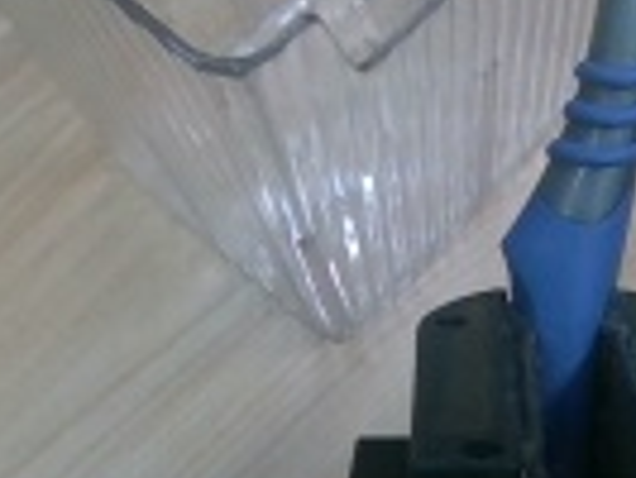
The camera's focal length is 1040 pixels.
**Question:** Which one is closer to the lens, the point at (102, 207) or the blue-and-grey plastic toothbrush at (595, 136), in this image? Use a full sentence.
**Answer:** Between the point at (102, 207) and the blue-and-grey plastic toothbrush at (595, 136), the one closer to the camera is the blue-and-grey plastic toothbrush at (595, 136).

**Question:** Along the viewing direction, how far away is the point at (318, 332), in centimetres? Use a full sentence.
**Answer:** From the lens, the point at (318, 332) is about 23.4 centimetres away.

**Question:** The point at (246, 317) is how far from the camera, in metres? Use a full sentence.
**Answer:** The z-distance from the camera to the point at (246, 317) is 0.240 metres.

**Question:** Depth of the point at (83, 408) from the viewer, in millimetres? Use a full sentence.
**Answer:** In this image, the depth of the point at (83, 408) is roughly 235 millimetres.

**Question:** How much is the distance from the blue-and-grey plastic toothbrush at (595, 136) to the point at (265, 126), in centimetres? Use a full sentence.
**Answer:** A string stretched from the blue-and-grey plastic toothbrush at (595, 136) to the point at (265, 126) would measure 6.5 centimetres.

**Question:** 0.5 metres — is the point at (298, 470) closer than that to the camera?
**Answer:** yes

